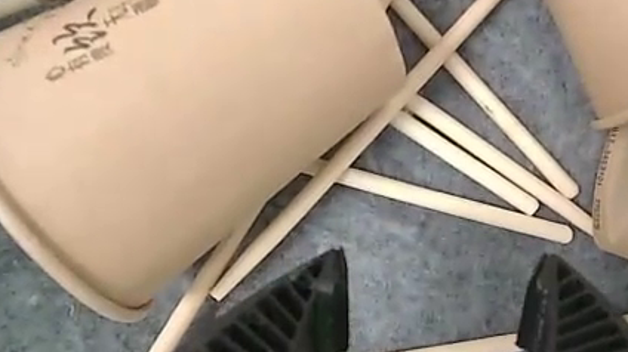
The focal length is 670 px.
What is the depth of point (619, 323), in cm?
10.9
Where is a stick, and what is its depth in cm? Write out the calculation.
Location: (430, 113)
Opposite edges: (412, 100), (592, 225)
Apparent size = √((592 - 412)² + (225 - 100)²) = 219 px
Real size ≈ 6.8 cm
Depth = focal length × real size / apparent size = 670 × 6.8 / 219 = 20.8 cm
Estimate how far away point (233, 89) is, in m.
0.142
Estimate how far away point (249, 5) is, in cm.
14.4
